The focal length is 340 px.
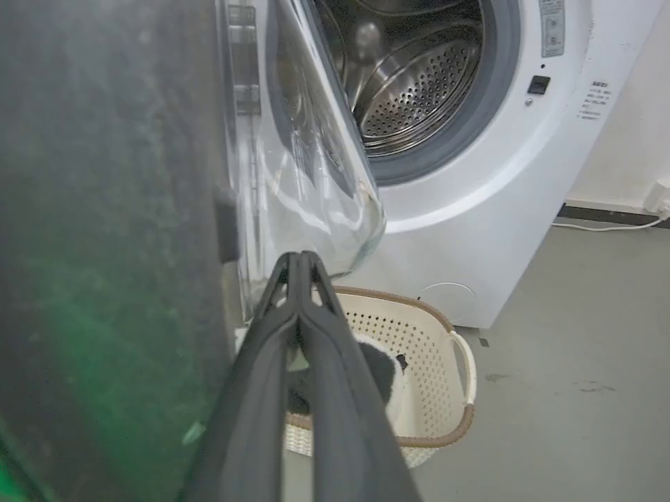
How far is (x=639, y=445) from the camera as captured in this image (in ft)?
1.883

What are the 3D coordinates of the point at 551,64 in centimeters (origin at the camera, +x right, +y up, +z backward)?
(27.4, 23.8, -44.5)

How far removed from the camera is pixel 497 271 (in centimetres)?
61.6

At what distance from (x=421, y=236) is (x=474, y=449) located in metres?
0.357

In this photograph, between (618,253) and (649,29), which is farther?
(618,253)

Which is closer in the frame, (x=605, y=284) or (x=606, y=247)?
(x=605, y=284)

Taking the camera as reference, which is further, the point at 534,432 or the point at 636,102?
the point at 636,102

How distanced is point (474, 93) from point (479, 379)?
0.498 m

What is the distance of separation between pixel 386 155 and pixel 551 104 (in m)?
0.226

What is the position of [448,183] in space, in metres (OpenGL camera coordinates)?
(0.175, 0.106, -0.539)

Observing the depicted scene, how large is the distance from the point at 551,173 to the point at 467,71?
7.51 inches

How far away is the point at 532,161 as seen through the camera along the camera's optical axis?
498 millimetres

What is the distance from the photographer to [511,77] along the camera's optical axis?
1.497 feet

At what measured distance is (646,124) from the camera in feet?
3.164

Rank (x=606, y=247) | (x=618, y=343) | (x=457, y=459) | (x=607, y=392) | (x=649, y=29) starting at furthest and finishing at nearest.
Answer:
(x=606, y=247) → (x=618, y=343) → (x=607, y=392) → (x=457, y=459) → (x=649, y=29)

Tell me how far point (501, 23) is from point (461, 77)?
83 mm

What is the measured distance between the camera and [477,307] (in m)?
0.672

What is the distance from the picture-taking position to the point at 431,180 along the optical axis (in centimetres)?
53.9

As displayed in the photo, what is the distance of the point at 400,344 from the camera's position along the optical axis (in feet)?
1.987

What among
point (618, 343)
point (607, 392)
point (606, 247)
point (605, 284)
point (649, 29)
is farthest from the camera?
point (606, 247)

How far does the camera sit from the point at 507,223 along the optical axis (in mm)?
557

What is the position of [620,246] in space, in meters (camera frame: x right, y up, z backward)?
(0.865, 0.014, -1.054)

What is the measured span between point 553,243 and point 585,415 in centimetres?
55.9
